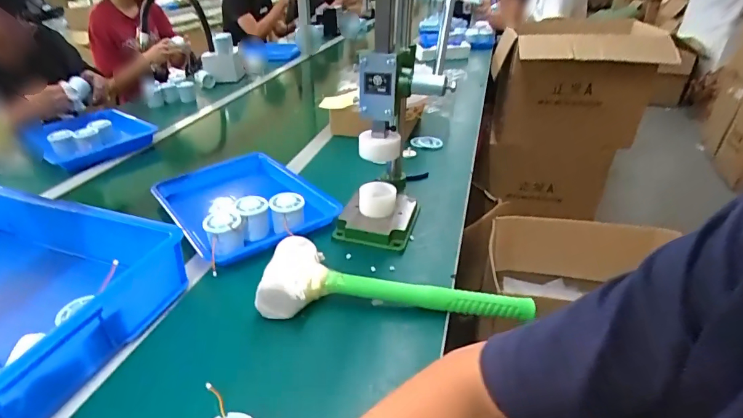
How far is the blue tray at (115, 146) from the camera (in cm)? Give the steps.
Edges: (32, 153), (155, 125)
True size ≈ 33.2 cm
Size in pixels = √((155 - 32)² + (153 - 125)²) = 126 px
Focal length ≈ 420 px
Distance = focal length × true size / size in pixels = 420 × 33.2 / 126 = 110.7 cm
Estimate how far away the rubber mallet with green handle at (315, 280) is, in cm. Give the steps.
Edges: (253, 302), (535, 303)
True size ≈ 36.6 cm
Size in pixels = √((535 - 253)² + (303 - 302)²) = 282 px
Distance = focal length × true size / size in pixels = 420 × 36.6 / 282 = 54.5 cm
